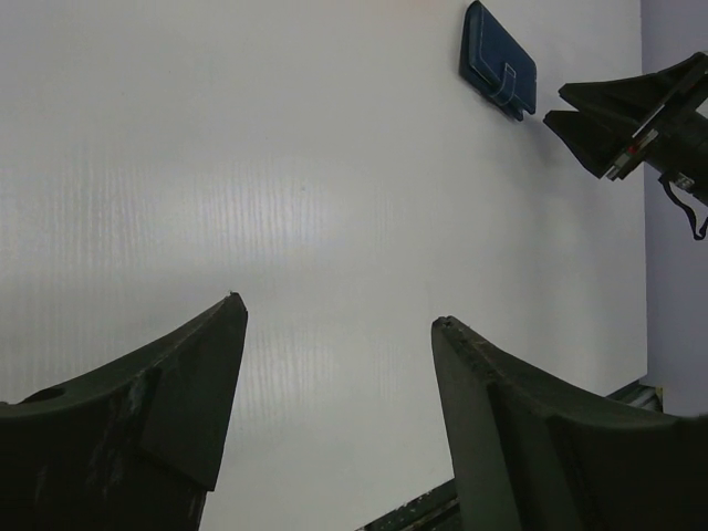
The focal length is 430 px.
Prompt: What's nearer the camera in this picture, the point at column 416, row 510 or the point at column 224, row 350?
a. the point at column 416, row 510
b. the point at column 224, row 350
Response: b. the point at column 224, row 350

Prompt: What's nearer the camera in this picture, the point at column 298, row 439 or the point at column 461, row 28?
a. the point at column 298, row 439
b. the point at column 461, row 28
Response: a. the point at column 298, row 439

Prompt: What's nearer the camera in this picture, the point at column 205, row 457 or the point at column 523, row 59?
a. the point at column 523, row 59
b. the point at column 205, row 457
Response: b. the point at column 205, row 457

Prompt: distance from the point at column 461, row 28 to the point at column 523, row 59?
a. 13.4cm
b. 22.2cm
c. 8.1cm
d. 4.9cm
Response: c. 8.1cm

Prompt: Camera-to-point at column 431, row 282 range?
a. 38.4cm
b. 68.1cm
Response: a. 38.4cm

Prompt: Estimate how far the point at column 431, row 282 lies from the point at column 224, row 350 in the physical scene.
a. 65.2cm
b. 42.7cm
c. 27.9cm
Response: c. 27.9cm

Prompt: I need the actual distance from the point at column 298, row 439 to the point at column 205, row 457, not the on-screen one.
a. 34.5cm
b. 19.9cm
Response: b. 19.9cm

